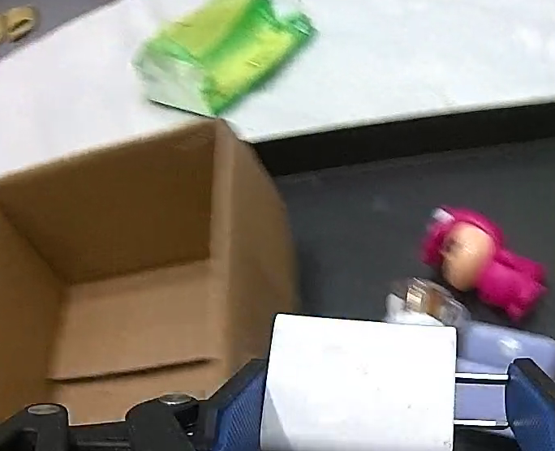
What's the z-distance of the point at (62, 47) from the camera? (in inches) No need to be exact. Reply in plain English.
Approximately 25 inches.
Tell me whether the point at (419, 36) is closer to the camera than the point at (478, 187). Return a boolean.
False
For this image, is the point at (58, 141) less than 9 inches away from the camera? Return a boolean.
False
